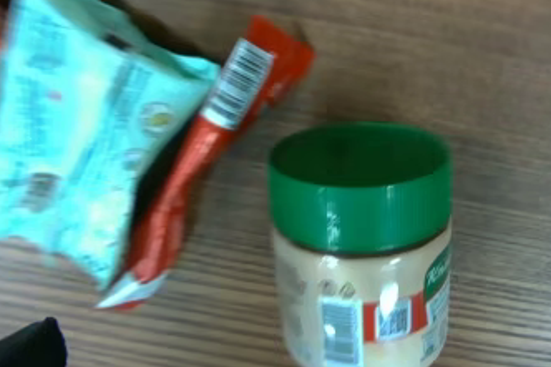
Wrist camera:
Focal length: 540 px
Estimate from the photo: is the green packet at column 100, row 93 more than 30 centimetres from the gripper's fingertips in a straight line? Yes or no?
No.
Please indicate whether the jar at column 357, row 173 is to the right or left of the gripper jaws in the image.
right
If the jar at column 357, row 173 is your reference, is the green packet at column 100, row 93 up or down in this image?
up
